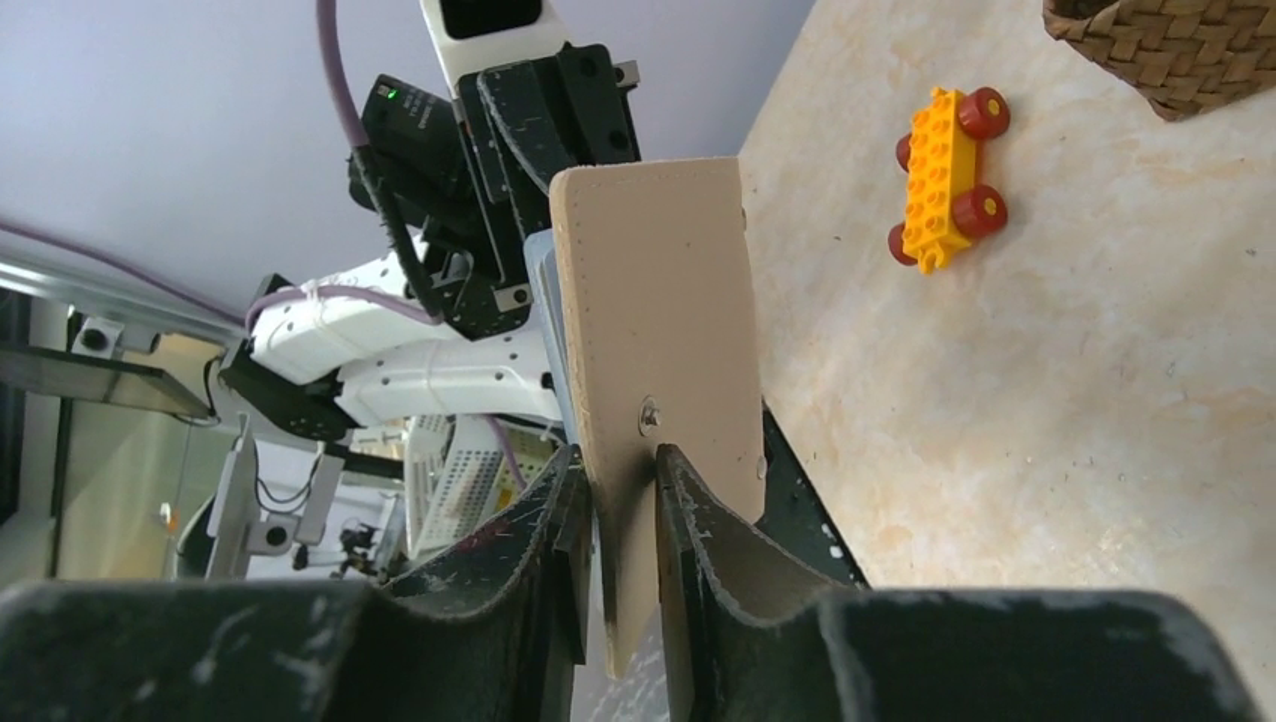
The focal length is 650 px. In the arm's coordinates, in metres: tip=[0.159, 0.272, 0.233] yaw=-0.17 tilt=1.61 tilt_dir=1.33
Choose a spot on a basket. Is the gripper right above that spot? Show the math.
Basket: pixel (1189, 48)
Spot straight below the gripper: (1193, 636)
Error right in the picture ≈ 0.128 m
Error up in the picture ≈ 0.162 m
Picture right, in the arm's axes = (cos(yaw), sin(yaw)) = (cos(-0.17), sin(-0.17)) = (0.986, -0.169)
Picture up, in the arm's axes = (-sin(yaw), cos(yaw)) = (0.169, 0.986)
Move = error right × picture right + error up × picture up = 0.128 × (0.986, -0.169) + 0.162 × (0.169, 0.986) = (0.154, 0.138) m
Target = tip + move = (0.159, 0.272) + (0.154, 0.138) = (0.313, 0.410) m
Length of the move = √(0.154² + 0.138²) = 0.207 m
Lined up (within 0.02 m)? 0.207 ≥ 0.02, so no
